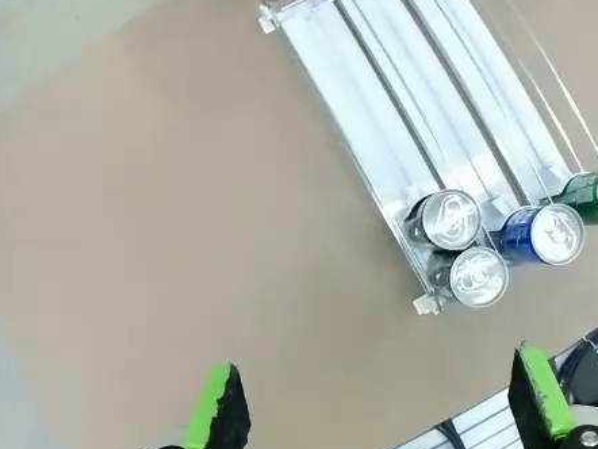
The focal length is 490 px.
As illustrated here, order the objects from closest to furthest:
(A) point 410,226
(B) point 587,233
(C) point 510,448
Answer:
(A) point 410,226, (B) point 587,233, (C) point 510,448

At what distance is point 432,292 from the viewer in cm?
50.9

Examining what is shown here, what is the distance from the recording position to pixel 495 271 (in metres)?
0.39

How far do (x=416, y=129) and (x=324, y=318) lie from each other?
0.23m

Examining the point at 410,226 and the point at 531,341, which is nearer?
the point at 410,226

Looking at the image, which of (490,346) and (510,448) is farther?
(510,448)

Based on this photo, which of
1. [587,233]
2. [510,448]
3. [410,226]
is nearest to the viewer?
[410,226]

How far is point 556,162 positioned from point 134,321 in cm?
52.2

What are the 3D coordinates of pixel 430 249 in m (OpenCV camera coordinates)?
(0.140, 0.027, 0.510)

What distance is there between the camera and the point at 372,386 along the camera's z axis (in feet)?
1.71

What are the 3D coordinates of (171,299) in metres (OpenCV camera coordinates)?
(-0.146, 0.084, 0.539)

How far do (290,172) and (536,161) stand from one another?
279mm

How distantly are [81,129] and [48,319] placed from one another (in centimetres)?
23.8

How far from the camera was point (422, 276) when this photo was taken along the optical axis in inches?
20.20

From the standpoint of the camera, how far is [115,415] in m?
0.54

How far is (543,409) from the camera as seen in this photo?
10.0 centimetres

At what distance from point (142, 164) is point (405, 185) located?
0.30m

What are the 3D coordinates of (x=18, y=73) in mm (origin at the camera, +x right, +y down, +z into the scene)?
(-428, -227, 634)

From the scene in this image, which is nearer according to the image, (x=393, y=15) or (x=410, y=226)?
(x=410, y=226)

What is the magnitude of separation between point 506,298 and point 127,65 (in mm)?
523

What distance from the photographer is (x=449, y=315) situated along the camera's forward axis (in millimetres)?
516

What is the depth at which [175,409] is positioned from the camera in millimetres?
535

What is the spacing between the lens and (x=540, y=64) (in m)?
0.52
